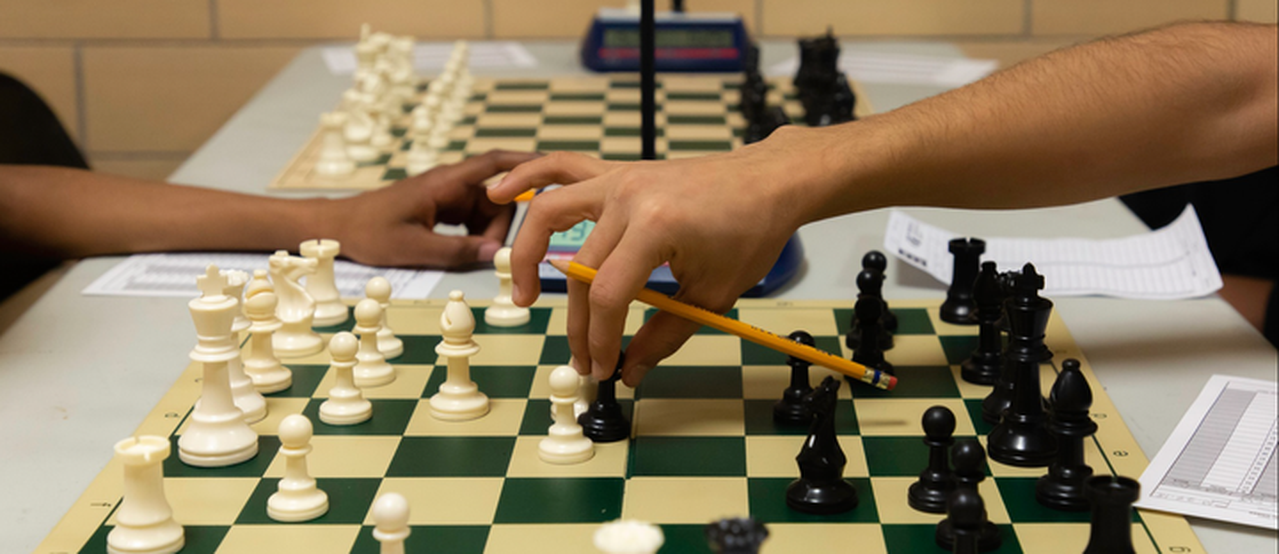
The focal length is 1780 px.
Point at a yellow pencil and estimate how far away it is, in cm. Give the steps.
Location: (739, 331)
Edges: (551, 260), (896, 384)
Size in the image = √((896 - 551)² + (384 - 260)²) = 367 px
Actual size ≈ 17.8 cm
Depth = focal length × actual size / size in the image = 1780 × 17.8 / 367 = 86.3 cm
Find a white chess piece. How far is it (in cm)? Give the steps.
Location: (215, 398)
Edges: (212, 265), (217, 466)
Size in the image = √((217 - 212)² + (466 - 265)²) = 201 px
Actual size ≈ 9.3 cm
Depth = focal length × actual size / size in the image = 1780 × 9.3 / 201 = 82.4 cm
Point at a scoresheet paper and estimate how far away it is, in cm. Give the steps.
Location: (194, 267)
Edges: (98, 277), (439, 277)
Size in the image = 439 - 98 = 341 px
Actual size ≈ 20.8 cm
Depth = focal length × actual size / size in the image = 1780 × 20.8 / 341 = 108.6 cm
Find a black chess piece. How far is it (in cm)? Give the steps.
Location: (1024, 363)
Edges: (1022, 466), (1029, 265)
Size in the image = √((1029 - 1022)² + (466 - 265)²) = 201 px
Actual size ≈ 9.4 cm
Depth = focal length × actual size / size in the image = 1780 × 9.4 / 201 = 83.2 cm
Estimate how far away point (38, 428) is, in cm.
86.4
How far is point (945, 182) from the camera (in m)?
0.890
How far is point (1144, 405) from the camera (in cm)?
88.3
